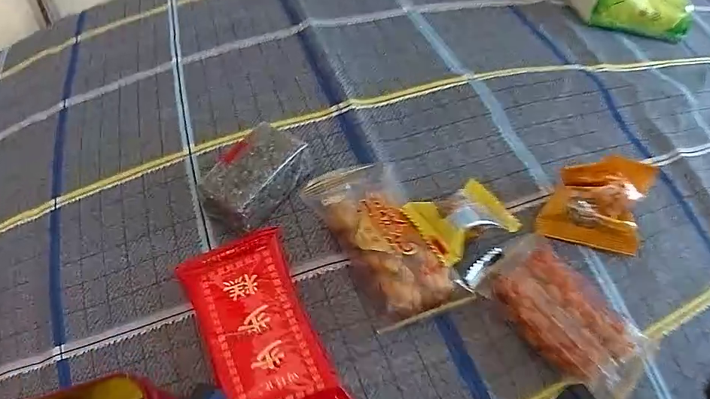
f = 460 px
Which side of the yellow wrapper, left or right as the camera sees it, would you poke so that it slides closer to the dark seed packet at (251, 181)?
right

Does nudging the red packet at (265, 338) toward the right edge of the picture mean closing in on the orange pouch sideways?
yes

If this photo were mirrored left-to-right, would the orange pouch then appear to the left of the yellow wrapper?
yes

Suppose the gripper picks items starting from the bottom of the frame and working up. Which of the red packet at (265, 338) or the dark seed packet at (251, 181) does it pick first?
the red packet

In pixel coordinates where y counts downward from the top row, which of the orange pouch or the red packet at (265, 338) has the smaller y value?
the orange pouch

